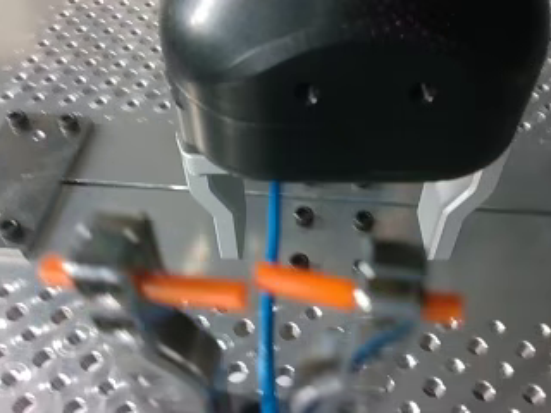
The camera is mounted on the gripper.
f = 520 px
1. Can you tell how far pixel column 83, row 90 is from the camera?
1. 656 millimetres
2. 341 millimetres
2
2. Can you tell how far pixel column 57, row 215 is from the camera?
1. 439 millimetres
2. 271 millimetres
2
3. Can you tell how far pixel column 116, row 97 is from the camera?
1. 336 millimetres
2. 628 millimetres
1
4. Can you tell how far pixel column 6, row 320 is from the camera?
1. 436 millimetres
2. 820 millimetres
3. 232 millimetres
3
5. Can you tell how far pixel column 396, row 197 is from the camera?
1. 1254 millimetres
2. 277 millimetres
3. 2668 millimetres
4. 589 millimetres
2
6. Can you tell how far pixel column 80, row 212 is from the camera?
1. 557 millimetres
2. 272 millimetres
2
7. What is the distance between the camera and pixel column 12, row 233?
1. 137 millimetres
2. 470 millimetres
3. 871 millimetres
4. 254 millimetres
4
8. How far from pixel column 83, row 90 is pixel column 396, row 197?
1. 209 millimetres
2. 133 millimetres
1
